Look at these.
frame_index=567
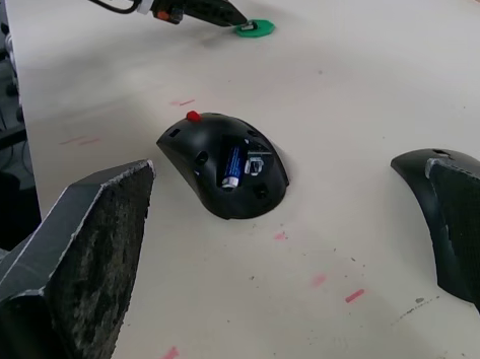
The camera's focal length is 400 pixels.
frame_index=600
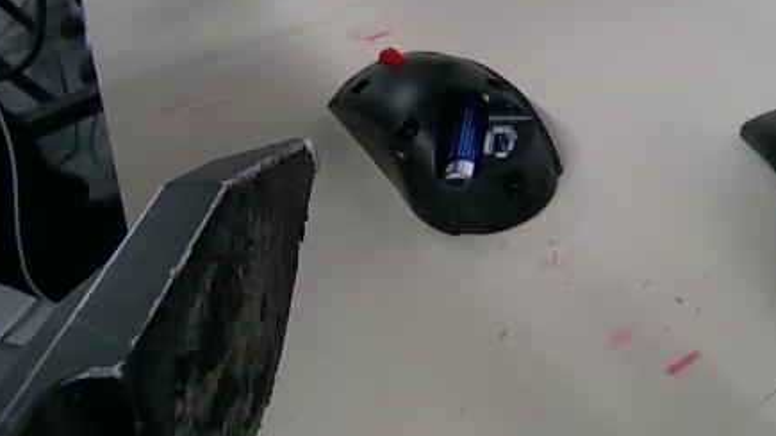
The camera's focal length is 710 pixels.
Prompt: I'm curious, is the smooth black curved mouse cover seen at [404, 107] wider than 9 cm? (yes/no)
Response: No.

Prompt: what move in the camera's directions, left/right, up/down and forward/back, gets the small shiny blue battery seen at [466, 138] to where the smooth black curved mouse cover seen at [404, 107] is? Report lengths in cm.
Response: 2.4 left, 1.1 up and 1.1 forward

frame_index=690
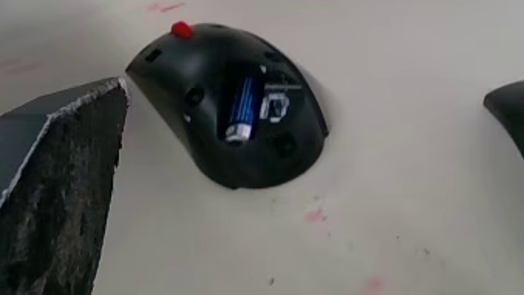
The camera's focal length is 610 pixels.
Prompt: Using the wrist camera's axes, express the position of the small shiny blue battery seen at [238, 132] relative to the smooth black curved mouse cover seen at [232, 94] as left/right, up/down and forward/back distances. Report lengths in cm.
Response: 0.3 right, 1.4 down and 1.1 back

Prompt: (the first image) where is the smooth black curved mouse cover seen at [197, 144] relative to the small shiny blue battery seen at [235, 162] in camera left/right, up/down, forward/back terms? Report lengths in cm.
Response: 2.6 left, 1.2 up and 1.1 forward

